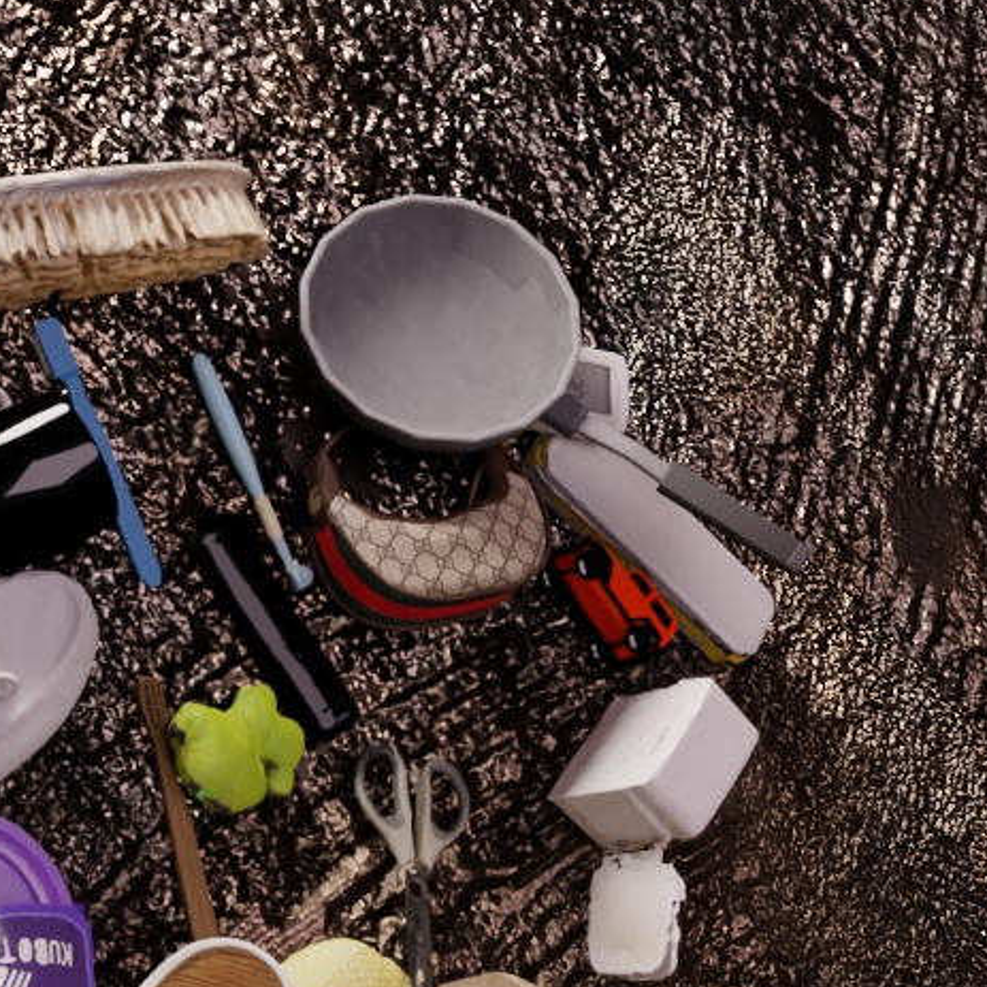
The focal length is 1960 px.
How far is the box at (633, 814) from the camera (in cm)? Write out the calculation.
Edges: (709, 677), (600, 974)
Real size ≈ 19.8 cm
Size in pixels = √((709 - 600)² + (974 - 677)²) = 316 px
Distance from the camera = focal length × real size / size in pixels = 1960 × 19.8 / 316 = 122.8 cm
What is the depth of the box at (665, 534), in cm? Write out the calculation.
Edges: (542, 435), (760, 645)
Real size ≈ 20.4 cm
Size in pixels = √((760 - 542)² + (645 - 435)²) = 303 px
Distance from the camera = focal length × real size / size in pixels = 1960 × 20.4 / 303 = 132.0 cm
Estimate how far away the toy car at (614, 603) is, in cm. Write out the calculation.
Edges: (577, 544), (652, 656)
Real size ≈ 8.8 cm
Size in pixels = √((652 - 577)² + (656 - 544)²) = 135 px
Distance from the camera = focal length × real size / size in pixels = 1960 × 8.8 / 135 = 127.8 cm
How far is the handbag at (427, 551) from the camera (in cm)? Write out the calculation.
Edges: (310, 531), (550, 531)
Real size ≈ 15.0 cm
Size in pixels = 550 - 310 = 240 px
Distance from the camera = focal length × real size / size in pixels = 1960 × 15.0 / 240 = 122.5 cm
